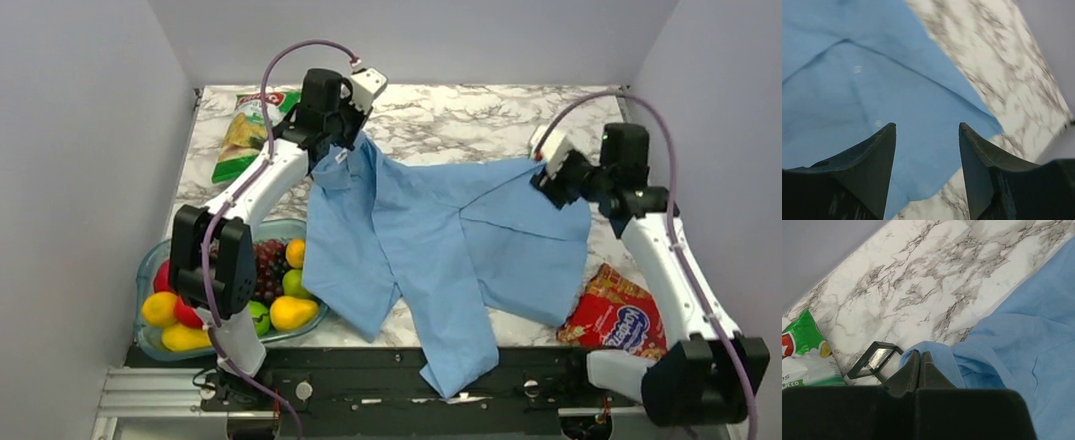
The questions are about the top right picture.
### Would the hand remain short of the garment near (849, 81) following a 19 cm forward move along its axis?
No.

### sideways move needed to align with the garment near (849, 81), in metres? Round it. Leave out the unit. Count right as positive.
-0.13

